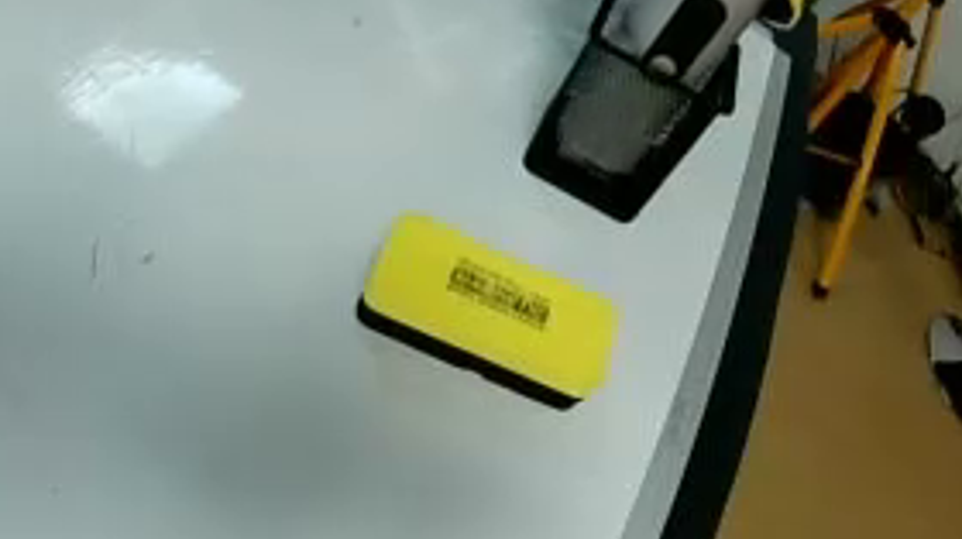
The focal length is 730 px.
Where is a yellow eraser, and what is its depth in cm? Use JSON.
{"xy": [462, 300], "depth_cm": 30.5}
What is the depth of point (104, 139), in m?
0.326
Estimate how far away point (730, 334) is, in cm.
37.9
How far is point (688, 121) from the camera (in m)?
0.330
